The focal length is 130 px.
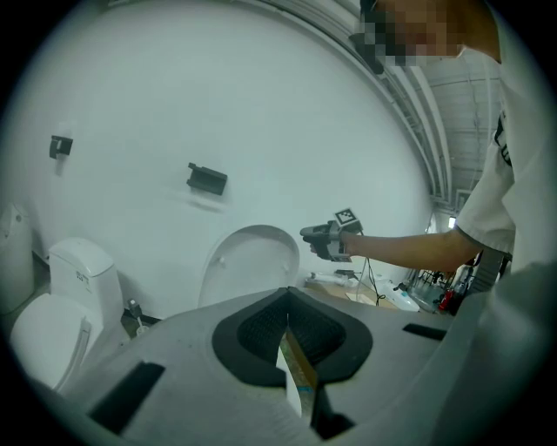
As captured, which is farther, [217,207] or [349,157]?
[349,157]

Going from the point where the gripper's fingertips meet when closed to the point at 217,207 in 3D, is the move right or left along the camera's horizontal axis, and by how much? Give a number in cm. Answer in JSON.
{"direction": "left", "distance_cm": 33.2}

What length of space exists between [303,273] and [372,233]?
2.630 feet

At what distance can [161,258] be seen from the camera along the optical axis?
0.544 metres

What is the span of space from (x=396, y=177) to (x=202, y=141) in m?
1.757

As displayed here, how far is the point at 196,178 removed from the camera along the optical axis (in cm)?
52.8

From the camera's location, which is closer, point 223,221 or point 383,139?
point 223,221

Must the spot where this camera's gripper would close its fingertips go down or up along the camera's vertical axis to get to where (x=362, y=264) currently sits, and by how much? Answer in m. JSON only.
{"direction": "down", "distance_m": 0.365}

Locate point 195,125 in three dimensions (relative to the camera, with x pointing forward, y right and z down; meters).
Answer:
(0.469, -0.412, -0.462)

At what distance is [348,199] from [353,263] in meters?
0.634

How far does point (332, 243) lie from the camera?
1.220ft

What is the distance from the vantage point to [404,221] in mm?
1449

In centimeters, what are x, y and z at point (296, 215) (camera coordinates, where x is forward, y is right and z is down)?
(78.0, 8.2, -4.8)

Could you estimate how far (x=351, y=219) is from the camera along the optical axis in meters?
0.361

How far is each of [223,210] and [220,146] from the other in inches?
12.28

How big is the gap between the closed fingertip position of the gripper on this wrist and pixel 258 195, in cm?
61.0

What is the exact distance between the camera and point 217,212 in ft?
2.015

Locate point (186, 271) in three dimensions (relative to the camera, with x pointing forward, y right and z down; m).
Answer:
(0.612, -0.531, 0.265)

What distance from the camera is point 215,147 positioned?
53.5 centimetres

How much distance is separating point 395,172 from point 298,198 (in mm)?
1256

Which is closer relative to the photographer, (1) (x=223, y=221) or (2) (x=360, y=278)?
(1) (x=223, y=221)

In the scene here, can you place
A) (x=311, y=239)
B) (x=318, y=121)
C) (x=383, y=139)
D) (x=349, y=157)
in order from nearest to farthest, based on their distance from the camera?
(x=311, y=239)
(x=318, y=121)
(x=349, y=157)
(x=383, y=139)

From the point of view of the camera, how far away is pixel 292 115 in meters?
0.622

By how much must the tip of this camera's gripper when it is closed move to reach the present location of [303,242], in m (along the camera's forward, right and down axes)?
(0.738, 0.128, 0.071)

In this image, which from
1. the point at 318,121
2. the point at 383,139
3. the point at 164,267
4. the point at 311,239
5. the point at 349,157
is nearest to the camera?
the point at 311,239

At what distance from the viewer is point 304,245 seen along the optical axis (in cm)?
85.8

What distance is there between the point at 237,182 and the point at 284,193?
258 mm
